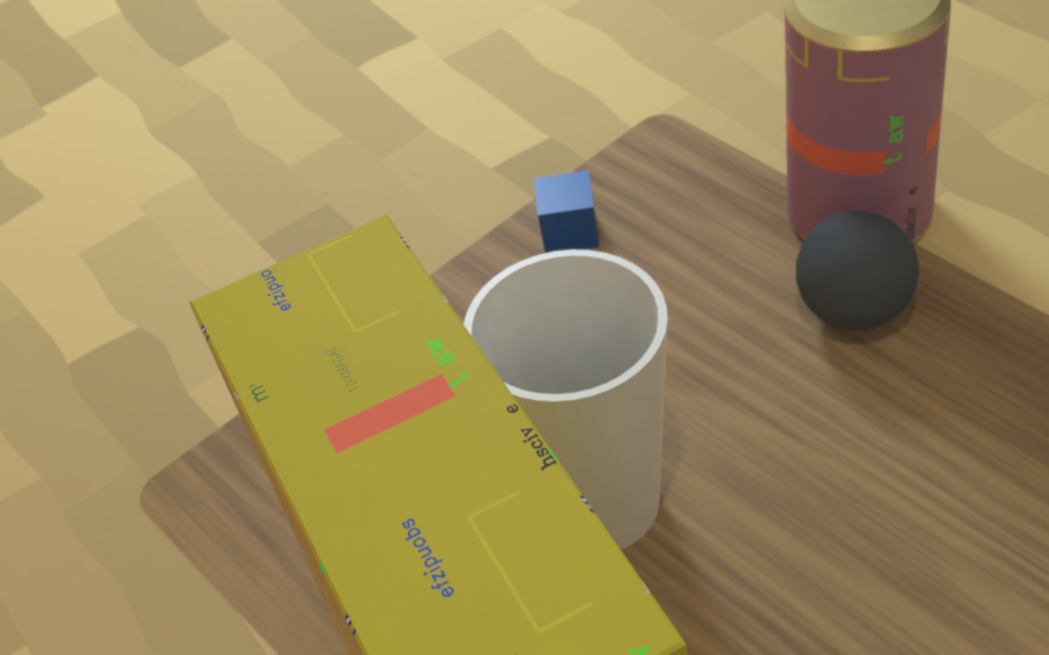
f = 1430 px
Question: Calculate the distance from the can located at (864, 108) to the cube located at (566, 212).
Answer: 0.147 meters.

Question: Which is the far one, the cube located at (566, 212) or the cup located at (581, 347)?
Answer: The cube.

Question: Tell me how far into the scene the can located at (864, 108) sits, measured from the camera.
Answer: 0.583 meters.

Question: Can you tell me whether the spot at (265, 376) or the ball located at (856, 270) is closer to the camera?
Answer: The spot at (265, 376).

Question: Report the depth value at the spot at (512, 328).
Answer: 0.534 meters.

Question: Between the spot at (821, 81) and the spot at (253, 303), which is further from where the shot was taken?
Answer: The spot at (821, 81).

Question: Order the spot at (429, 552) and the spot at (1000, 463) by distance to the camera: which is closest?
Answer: The spot at (429, 552).

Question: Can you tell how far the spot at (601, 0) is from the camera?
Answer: 0.816 meters.

